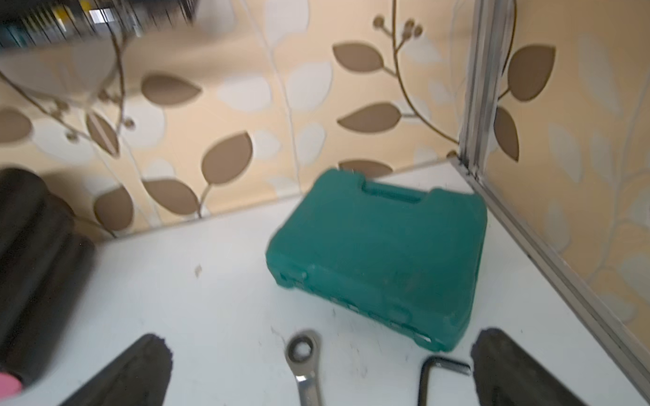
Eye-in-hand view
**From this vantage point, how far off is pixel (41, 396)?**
37.5 cm

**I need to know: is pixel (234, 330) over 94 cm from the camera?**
No

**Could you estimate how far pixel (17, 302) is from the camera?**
36.7 cm

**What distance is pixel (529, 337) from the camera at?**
34.5 cm

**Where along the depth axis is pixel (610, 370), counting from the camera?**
32.0 cm

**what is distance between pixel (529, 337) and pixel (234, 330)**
32.5 cm

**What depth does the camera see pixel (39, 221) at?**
41.3 cm

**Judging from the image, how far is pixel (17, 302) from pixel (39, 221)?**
9.9 cm

